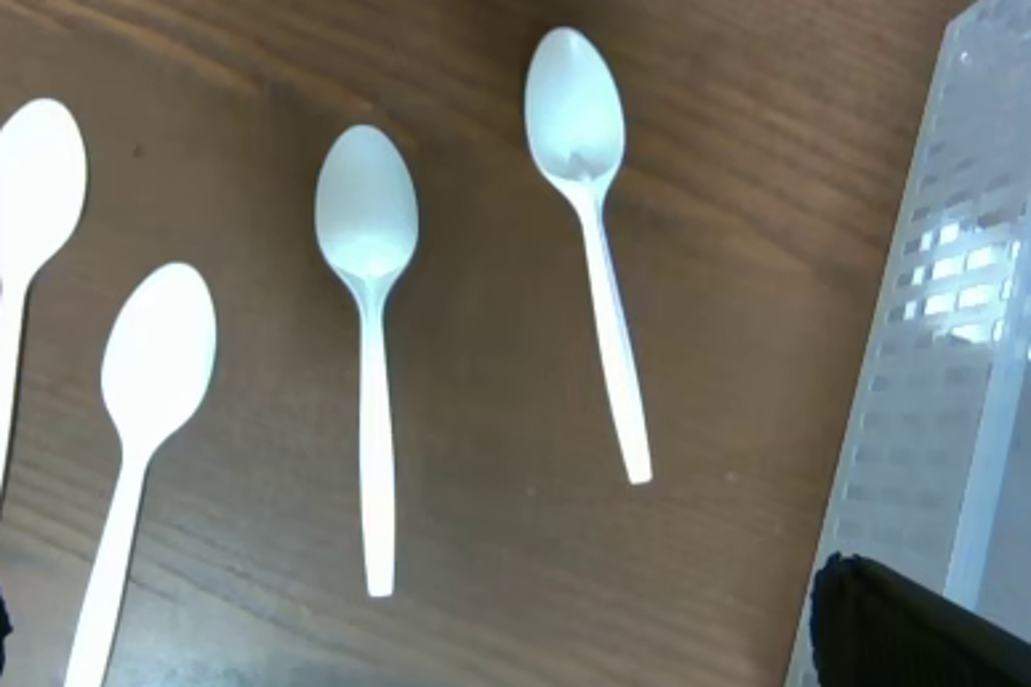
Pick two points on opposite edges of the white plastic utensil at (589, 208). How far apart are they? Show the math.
Physical size ≈ 17.0 cm
Edges: (560, 31), (635, 483)
Size in the image = √((635 − 560)² + (483 − 31)²) = 458 px
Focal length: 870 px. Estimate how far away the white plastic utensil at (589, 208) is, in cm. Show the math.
Distance = focal length × physical size / size in the image = 870 × 17.0 / 458 = 32.3 cm
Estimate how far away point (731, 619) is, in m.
0.312
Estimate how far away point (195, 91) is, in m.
0.321
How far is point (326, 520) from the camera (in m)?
0.303
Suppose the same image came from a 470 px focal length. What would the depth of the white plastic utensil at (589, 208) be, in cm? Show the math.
Distance = focal length × physical size / size in the image = 470 × 17.0 / 458 = 17.4 cm
